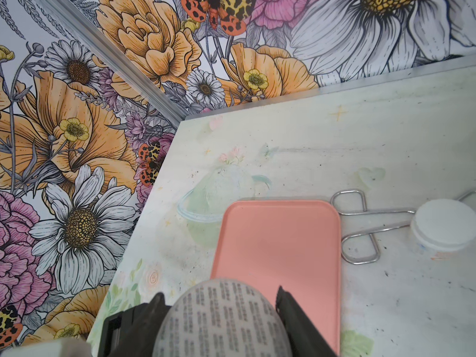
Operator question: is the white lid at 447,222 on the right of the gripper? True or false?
true
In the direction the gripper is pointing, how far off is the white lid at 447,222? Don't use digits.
nine centimetres
